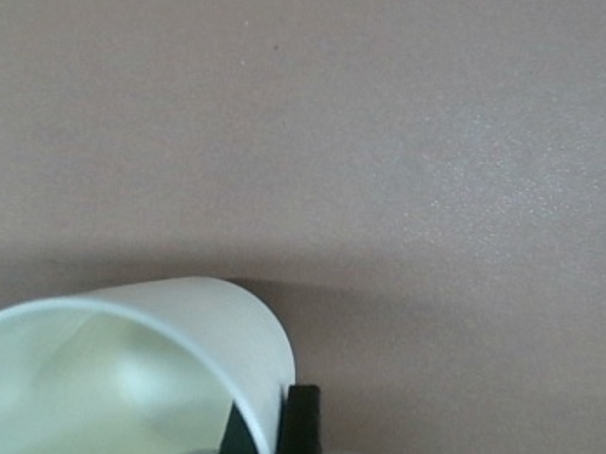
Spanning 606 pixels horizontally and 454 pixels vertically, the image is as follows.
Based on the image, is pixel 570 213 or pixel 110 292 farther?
pixel 570 213

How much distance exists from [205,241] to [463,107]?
9.0 cm

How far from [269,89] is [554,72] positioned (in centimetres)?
8.9

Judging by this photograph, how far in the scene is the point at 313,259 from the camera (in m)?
0.209

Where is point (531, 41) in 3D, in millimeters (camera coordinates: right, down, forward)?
(71, -58, 205)

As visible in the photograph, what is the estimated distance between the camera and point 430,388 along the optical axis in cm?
20.7

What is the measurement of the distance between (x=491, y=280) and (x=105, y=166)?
12.5 cm

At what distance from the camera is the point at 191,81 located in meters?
0.213

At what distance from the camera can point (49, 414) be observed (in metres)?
0.182

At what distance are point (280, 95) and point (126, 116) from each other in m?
0.049

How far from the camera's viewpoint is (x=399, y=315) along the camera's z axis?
0.207 metres

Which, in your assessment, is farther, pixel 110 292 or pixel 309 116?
pixel 309 116

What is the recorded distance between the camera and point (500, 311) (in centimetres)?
20.5

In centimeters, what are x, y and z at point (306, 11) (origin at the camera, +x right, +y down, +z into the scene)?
(0.1, -6.9, 21.0)

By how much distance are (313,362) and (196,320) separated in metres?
0.062

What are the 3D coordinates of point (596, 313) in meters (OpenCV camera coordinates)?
(0.088, 0.026, 0.203)

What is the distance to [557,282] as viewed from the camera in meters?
0.204

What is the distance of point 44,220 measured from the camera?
0.216m

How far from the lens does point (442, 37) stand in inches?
8.14

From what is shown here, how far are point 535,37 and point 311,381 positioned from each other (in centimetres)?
12.7

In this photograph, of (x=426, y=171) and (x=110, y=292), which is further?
(x=426, y=171)
